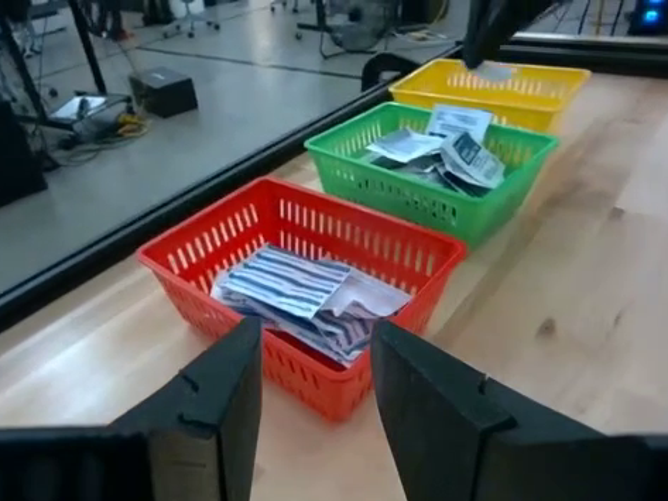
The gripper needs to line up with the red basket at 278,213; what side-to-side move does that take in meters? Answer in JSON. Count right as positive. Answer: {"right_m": -0.010}
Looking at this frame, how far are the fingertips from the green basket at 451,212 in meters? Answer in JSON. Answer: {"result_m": 0.221}
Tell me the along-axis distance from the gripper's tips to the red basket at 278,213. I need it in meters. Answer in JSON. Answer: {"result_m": 0.219}
